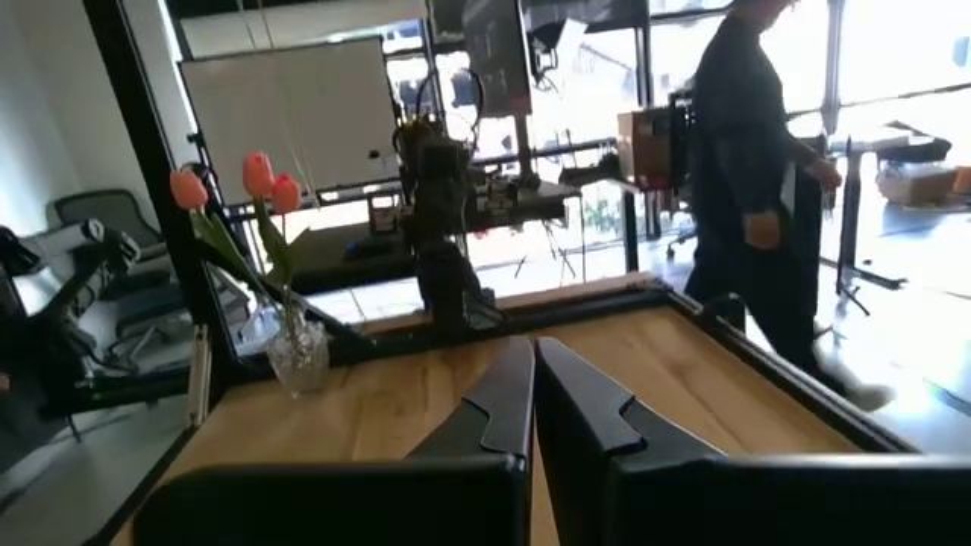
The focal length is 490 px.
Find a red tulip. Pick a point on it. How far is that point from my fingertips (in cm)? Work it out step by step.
Where the fingertips would meet: pixel (543, 357), depth ≈ 10.9 cm
Red tulip: pixel (284, 188), depth ≈ 54.0 cm
Ahead = object depth − fingertip depth = 54.0 − 10.9 = 43.1 cm
Right of the fingertips ≈ -24.2 cm
Down from the fingertips ≈ -11.1 cm
Straight-line distance = √(ahead² + right² + down²) = √(43.1² + (-24.2)² + (-11.1)²) = 50.7 cm
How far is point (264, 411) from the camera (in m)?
0.685
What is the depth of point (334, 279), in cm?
114.3
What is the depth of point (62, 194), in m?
3.119
